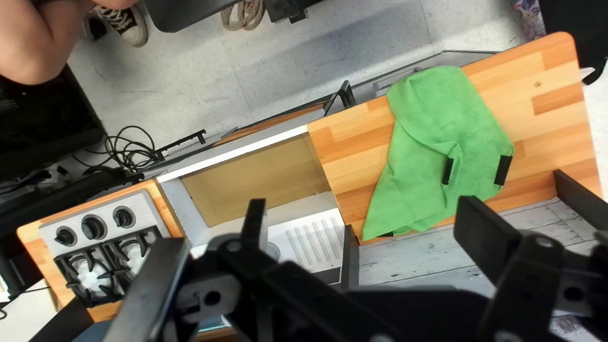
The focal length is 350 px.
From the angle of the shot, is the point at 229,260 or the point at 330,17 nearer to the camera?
the point at 229,260

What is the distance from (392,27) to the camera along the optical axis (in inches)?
42.20

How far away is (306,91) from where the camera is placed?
1.189m

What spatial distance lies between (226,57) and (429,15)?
666mm

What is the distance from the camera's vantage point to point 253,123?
48.22 inches

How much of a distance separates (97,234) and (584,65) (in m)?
1.231

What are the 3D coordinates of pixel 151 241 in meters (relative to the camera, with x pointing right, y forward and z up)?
(-0.318, 0.730, -0.147)

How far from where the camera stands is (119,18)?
3.869ft

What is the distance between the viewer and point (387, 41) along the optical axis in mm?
1087

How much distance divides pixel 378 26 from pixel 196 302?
1123mm

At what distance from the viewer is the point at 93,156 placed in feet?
4.729

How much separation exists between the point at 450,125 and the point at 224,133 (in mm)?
831

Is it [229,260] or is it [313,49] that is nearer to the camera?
[229,260]

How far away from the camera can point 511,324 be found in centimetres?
7.1

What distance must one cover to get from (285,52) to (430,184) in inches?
29.80

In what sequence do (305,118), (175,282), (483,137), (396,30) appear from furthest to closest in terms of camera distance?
(396,30) > (305,118) > (483,137) > (175,282)

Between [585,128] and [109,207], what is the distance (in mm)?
861

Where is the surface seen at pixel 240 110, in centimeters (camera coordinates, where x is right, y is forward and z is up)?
(-22.7, 125.6, 21.7)

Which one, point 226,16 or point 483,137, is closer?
point 483,137

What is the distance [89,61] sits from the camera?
1305 millimetres

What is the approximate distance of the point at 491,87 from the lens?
1.725 ft

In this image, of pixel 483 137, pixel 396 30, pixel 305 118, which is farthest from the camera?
pixel 396 30

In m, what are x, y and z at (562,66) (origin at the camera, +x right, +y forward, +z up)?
(0.372, 0.501, 0.151)
